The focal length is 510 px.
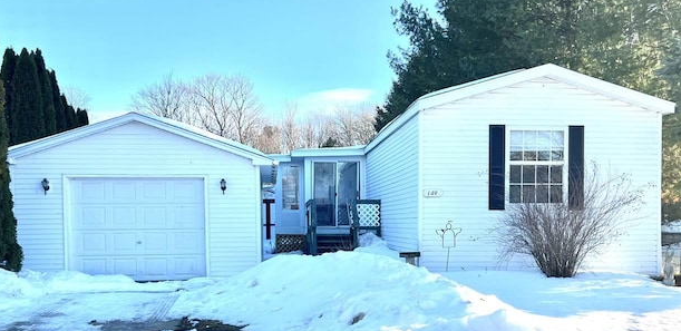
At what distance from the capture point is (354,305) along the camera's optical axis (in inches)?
226

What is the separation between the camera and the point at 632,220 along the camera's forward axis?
10.0 metres

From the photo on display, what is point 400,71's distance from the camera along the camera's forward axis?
20.6 m

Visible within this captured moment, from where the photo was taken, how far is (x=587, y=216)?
8977 mm

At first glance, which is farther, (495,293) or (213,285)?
(213,285)

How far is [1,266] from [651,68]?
53.4ft

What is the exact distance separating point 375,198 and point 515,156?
4929 mm

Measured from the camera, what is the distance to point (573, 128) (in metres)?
9.96

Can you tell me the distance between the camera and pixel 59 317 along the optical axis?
6840mm

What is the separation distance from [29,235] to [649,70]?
1583cm

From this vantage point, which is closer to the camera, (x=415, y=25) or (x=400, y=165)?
(x=400, y=165)

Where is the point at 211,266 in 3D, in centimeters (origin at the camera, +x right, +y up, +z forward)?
(-270, -212, 1056)

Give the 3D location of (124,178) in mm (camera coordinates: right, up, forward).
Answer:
(-4480, -277, 10478)

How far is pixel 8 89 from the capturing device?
1578 cm

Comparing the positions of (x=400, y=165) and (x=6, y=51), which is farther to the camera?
(x=6, y=51)

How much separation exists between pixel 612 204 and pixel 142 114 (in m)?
9.40

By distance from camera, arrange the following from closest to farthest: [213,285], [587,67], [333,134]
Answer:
[213,285]
[587,67]
[333,134]

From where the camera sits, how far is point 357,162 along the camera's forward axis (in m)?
15.6

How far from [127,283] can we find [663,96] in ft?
45.3

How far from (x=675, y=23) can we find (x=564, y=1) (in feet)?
11.1

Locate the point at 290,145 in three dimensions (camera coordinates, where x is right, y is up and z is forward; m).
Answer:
(-3.88, 1.55, 39.19)

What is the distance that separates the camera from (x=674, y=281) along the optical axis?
975 centimetres

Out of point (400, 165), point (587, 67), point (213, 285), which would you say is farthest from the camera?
point (587, 67)
